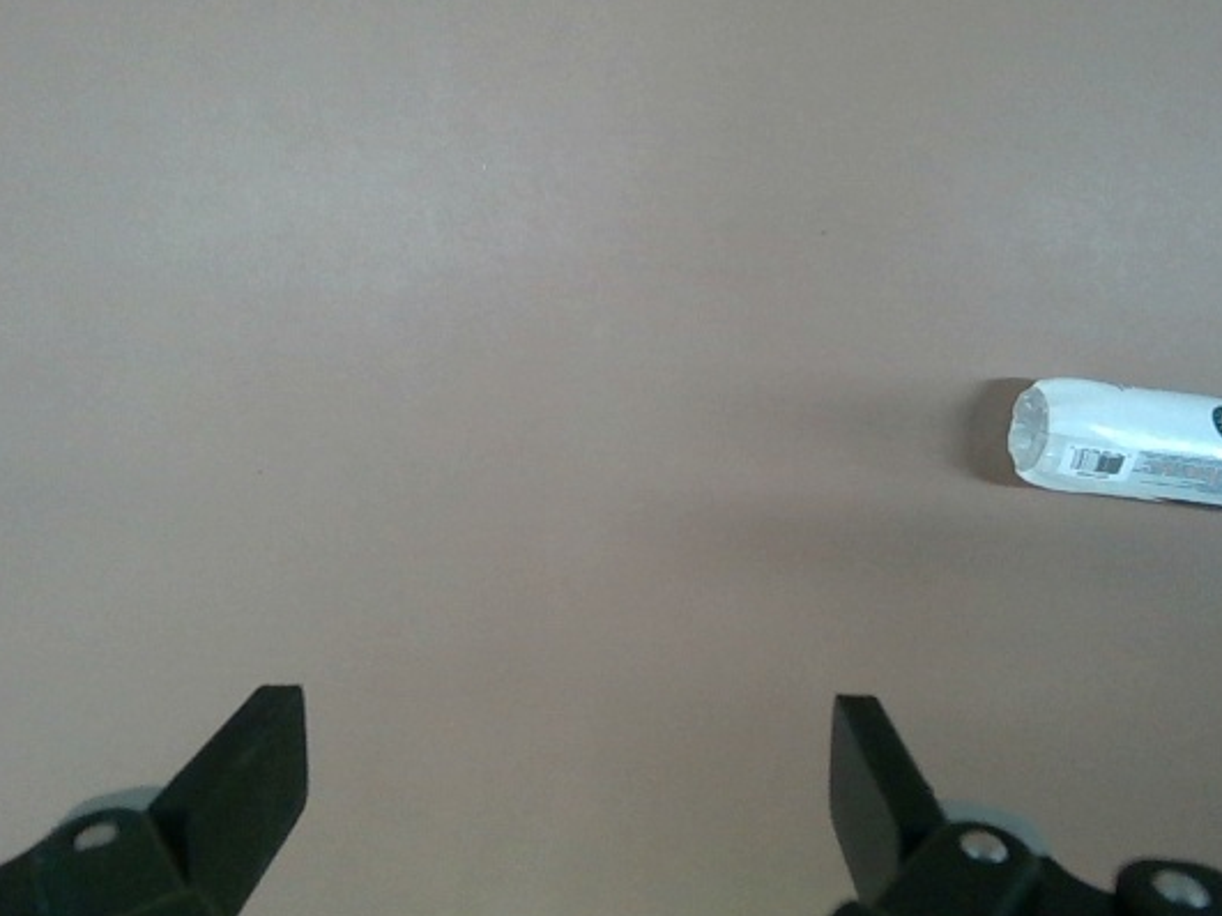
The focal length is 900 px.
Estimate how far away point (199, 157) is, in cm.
62.3
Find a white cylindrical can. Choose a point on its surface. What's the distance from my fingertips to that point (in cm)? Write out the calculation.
Where the fingertips would meet: pixel (570, 740), depth: about 16.4 cm
White cylindrical can: pixel (1177, 445), depth: about 56.3 cm
Ahead = object depth - fingertip depth = 56.3 - 16.4 = 39.9 cm
Right of the fingertips: about 36.1 cm
Down from the fingertips: about -3.6 cm
Total distance = sqrt(ahead^2 + right^2 + down^2) = sqrt(39.9^2 + 36.1^2 + (-3.6)^2) = 53.9 cm
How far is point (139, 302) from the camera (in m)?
0.635
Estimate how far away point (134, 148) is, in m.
0.623
